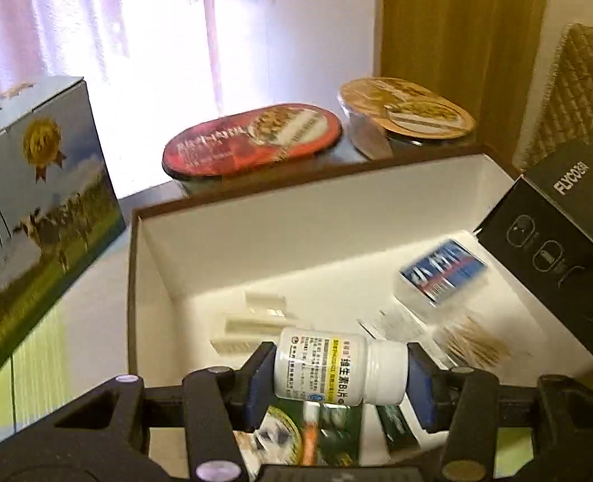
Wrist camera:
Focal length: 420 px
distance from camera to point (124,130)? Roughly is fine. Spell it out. One thousand two hundred fifty-five millimetres.
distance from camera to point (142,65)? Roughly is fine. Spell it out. One thousand one hundred fifty-nine millimetres.
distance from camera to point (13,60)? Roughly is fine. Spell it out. Nine hundred forty-two millimetres.
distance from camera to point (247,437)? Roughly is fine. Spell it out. Two hundred ninety-five millimetres.
